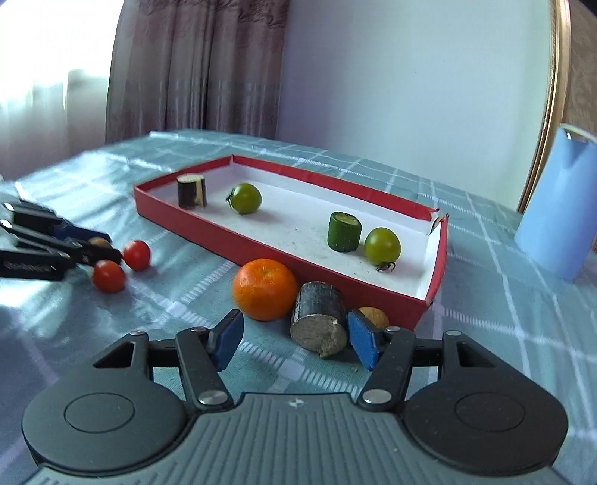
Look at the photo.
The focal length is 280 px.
1. Tell me the distance from the camera to the red box located at (209, 232). Tell me briefly.
It's about 9.4 inches away.
2. what is distance of pixel (428, 343) to the camera
Tell me briefly.
Pixel (428, 343) sits about 3.3 inches away.
3. Compare the depth of pixel (252, 121) and pixel (191, 322). Which is farther? Tell me briefly.
Pixel (252, 121).
4. In this image, which is closer: pixel (83, 320) or pixel (370, 152)? Tell me briefly.
It looks like pixel (83, 320) is nearer.
5. What depth would a depth sensor at the camera report for pixel (338, 126)? Tell me briefly.
Close to 47.3 inches.
6. Please report the distance between the lens and pixel (293, 305). Tell me briefly.
The camera is 7.3 inches from pixel (293, 305).
7. Please estimate how far the red box located at (209, 232) lies from pixel (293, 305). Tell me briefly.
Straight line: 4.1 inches.
